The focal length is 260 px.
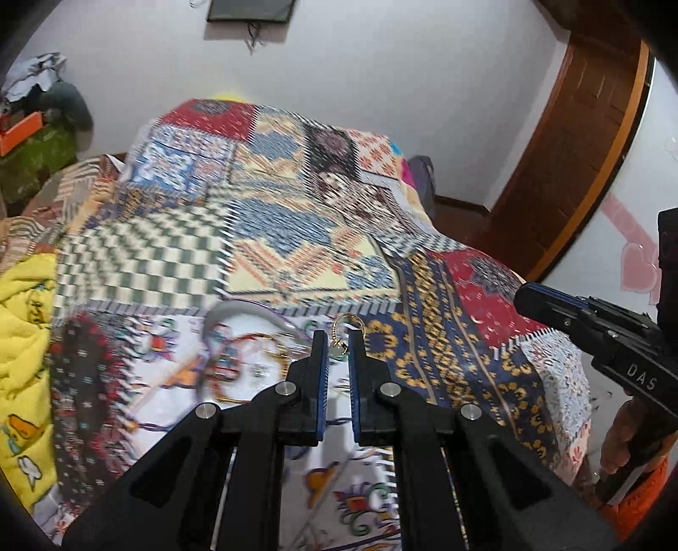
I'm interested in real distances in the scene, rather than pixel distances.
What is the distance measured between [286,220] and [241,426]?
0.826 feet

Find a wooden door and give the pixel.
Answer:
(572, 148)

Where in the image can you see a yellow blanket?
[26,339]

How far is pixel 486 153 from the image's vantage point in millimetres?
1603

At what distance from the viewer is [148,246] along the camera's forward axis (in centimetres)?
20.2

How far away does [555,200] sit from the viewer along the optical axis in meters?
1.297

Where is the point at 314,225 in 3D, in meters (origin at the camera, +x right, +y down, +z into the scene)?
(-0.030, -0.055, 0.296)

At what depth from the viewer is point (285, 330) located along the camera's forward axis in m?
0.194

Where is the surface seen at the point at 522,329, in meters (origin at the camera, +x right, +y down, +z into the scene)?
(0.216, 0.067, 0.249)

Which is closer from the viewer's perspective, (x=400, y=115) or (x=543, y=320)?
(x=543, y=320)

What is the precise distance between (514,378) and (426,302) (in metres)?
0.131

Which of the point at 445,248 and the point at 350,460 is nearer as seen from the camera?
the point at 350,460

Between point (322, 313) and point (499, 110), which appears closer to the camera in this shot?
point (322, 313)

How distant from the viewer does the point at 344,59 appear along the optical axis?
39.12 inches

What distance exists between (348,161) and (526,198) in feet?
5.570

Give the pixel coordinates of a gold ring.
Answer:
[344, 329]

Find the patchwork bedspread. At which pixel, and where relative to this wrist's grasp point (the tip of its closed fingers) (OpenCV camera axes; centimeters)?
(271,237), offset (-6.9, -7.0, 12.5)

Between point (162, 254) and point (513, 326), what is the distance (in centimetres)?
37.9

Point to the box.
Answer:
(246, 352)

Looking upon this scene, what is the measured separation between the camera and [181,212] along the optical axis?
25.0cm

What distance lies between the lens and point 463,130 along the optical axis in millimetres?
1433

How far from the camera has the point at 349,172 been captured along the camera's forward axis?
0.611 metres
